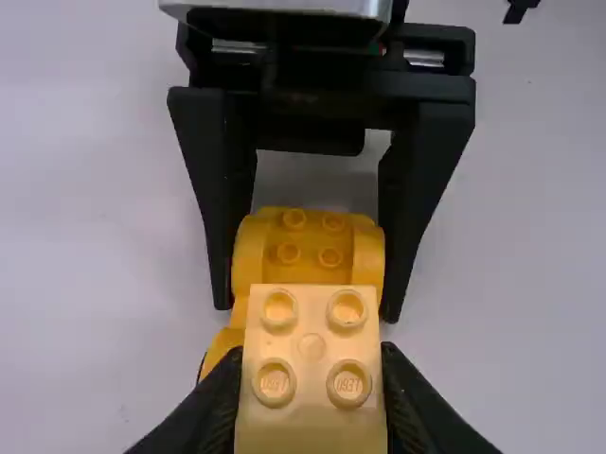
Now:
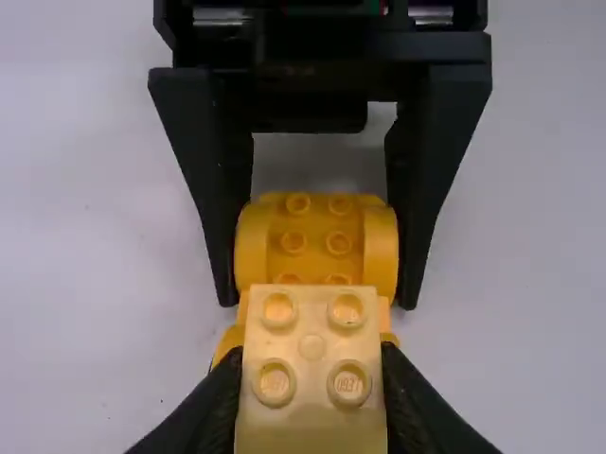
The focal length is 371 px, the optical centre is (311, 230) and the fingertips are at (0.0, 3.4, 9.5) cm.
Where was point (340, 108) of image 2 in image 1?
[339, 133]
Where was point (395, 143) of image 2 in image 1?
[387, 169]
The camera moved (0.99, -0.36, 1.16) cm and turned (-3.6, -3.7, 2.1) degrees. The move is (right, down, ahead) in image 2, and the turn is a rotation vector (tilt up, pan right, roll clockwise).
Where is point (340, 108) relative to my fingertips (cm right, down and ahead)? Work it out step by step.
Same point in image 1: (339, 133)
Lens distortion: small
Corrected for the turn = (339, 133) rotated by (3.6, 3.7, -2.1) degrees = (360, 105)
Parallax in x = 360 - 340 = 20 px
Pixels from centre = 360 - 311 = 49 px
Depth = (focal length * move right - pixels from centre * move ahead) / parallax = (371 * 0.99 - 49 * 1.16) / 20 = (367.29 - 56.84) / 20 = 310.45 / 20 = 15.5 cm
Right of the camera = (x - centre x) * depth / focal length = (340 - 311) * 15.5 / 371 = 1.2 cm
Down from the camera = (y - centre y) * depth / focal length = (108 - 230) * 15.5 / 371 = -5.1 cm
Offset = (right, down, depth) - fingertips = (1.2, -5.1, 15.5) - (0.0, 3.4, 9.5) = (1.2, -8.5, 6.0) cm
Would closing now pinch that exact spot? no
